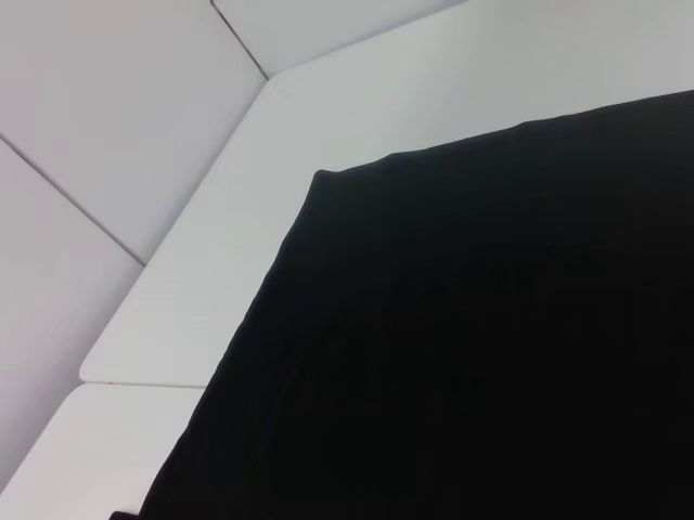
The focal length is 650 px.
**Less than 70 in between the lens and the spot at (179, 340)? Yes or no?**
Yes.

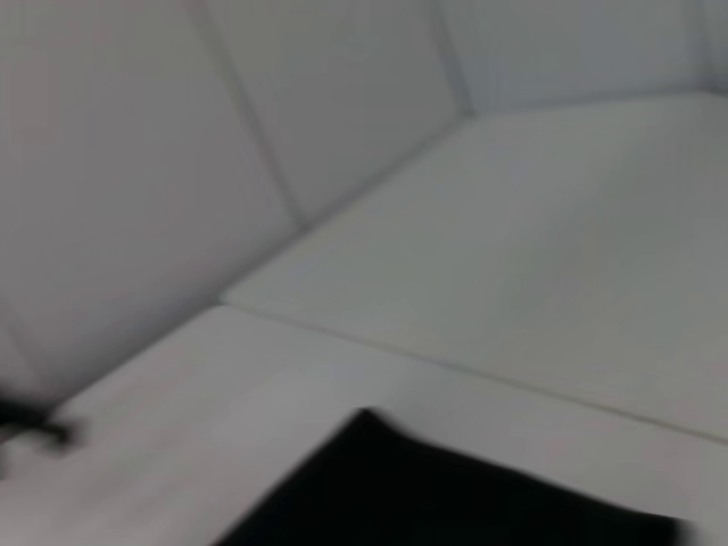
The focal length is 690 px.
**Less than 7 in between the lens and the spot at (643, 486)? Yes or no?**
No.

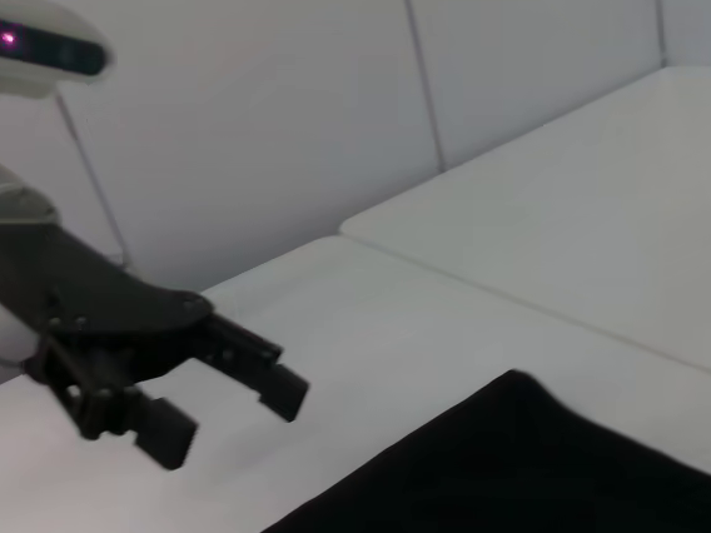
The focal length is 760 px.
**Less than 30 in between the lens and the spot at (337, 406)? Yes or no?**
Yes.

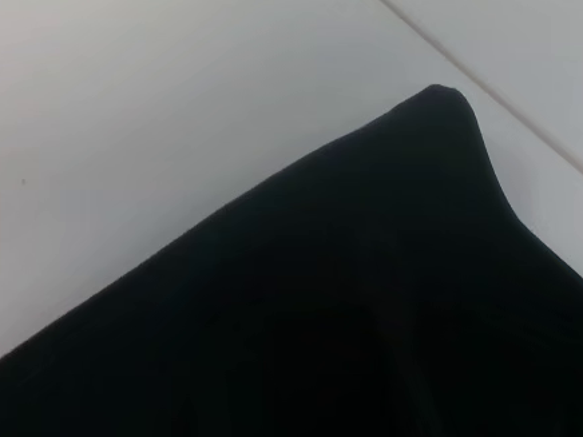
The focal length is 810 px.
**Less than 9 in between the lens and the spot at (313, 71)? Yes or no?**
No.

